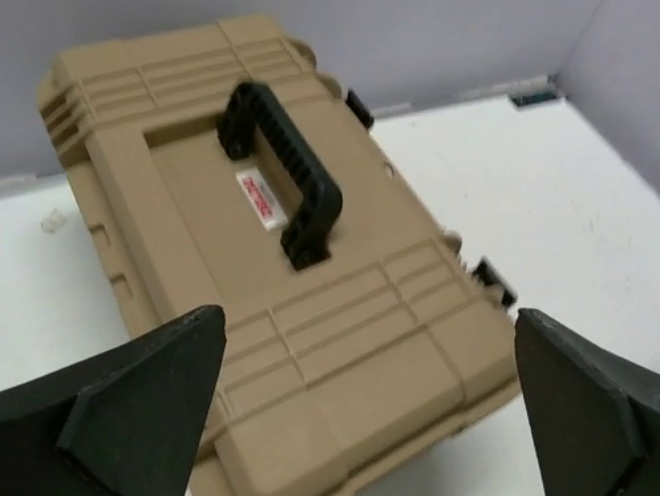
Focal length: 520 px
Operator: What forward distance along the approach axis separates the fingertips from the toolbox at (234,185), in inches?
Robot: Looks like 8.5 inches.
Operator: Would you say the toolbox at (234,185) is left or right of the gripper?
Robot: It's left for the toolbox at (234,185).
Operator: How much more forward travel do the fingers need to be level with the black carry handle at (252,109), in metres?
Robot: About 0.247 metres along the axis.
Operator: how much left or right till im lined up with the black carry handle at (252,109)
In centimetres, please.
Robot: It comes to 9.4 centimetres to the left.
